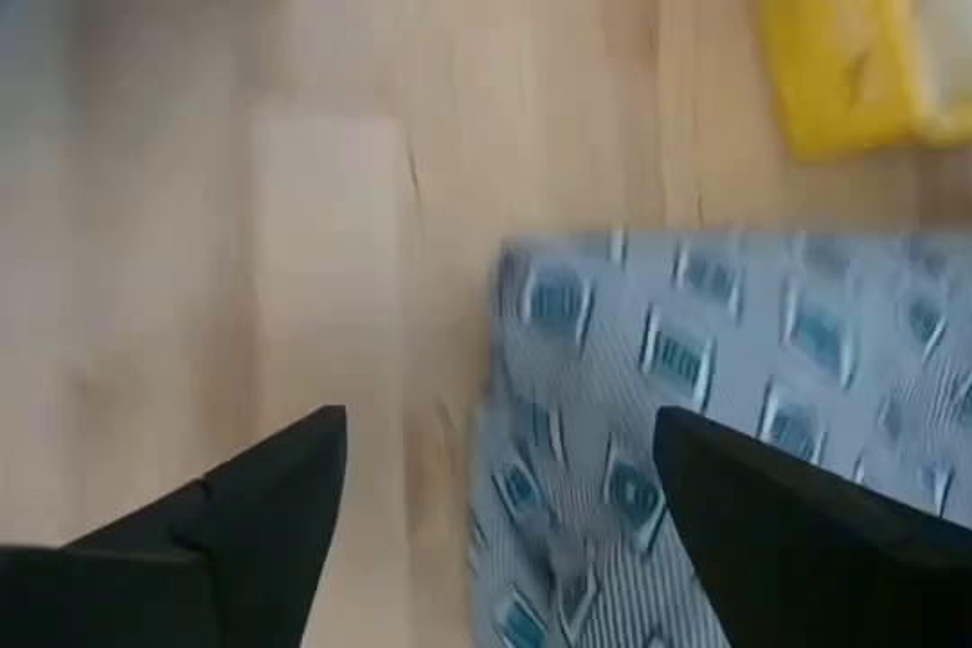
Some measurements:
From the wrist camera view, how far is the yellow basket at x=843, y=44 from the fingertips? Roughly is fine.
0.17 m

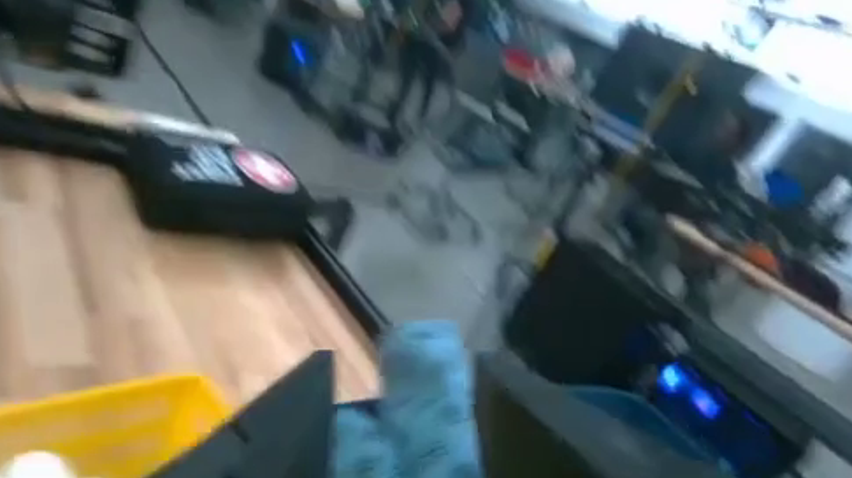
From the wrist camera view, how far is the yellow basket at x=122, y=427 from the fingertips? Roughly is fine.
0.25 m

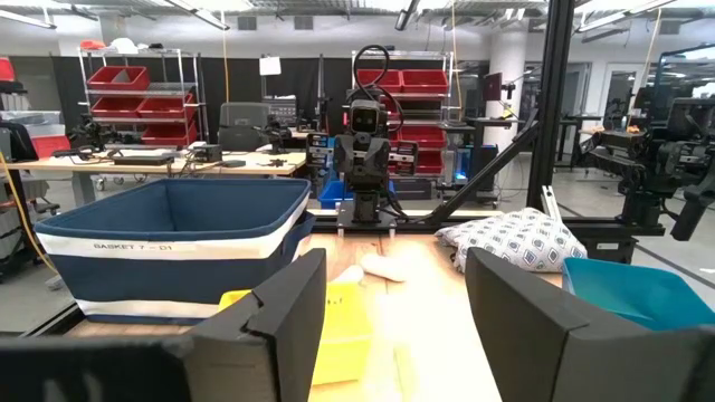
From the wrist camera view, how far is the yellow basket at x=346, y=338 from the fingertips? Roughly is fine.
0.25 m

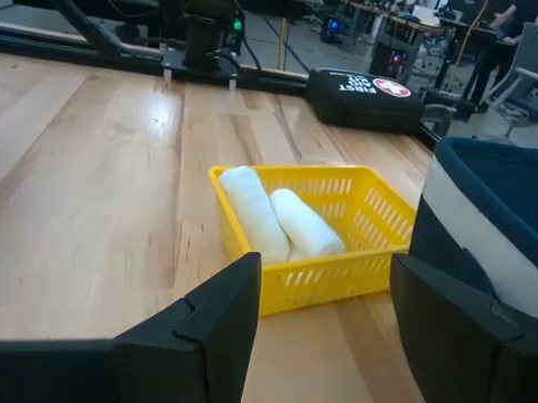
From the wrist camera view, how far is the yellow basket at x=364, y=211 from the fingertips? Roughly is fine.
0.23 m

